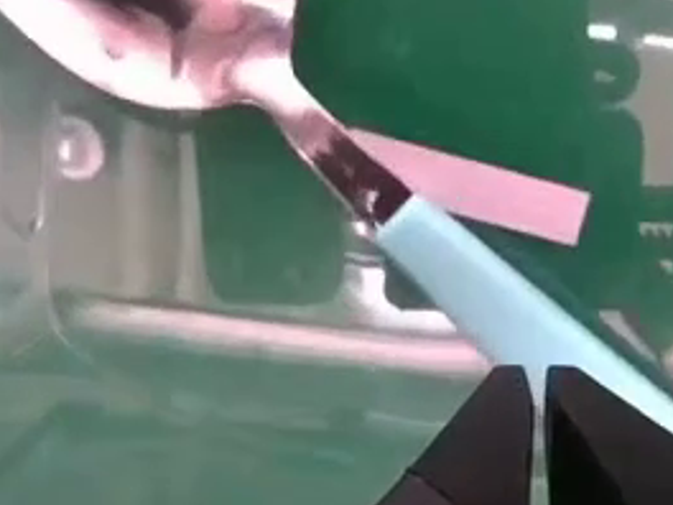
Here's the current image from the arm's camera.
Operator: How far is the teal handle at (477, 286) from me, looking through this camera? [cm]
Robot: 13.2
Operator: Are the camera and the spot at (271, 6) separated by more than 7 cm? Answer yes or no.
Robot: Yes.
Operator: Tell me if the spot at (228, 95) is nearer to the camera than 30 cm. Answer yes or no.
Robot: Yes.
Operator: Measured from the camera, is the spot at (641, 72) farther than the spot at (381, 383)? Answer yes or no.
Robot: No.
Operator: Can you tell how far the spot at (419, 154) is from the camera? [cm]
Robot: 13.6
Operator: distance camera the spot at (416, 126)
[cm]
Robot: 13.8
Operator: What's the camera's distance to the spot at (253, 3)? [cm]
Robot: 12.7
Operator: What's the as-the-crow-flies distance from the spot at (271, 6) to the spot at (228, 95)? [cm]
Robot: 1.5
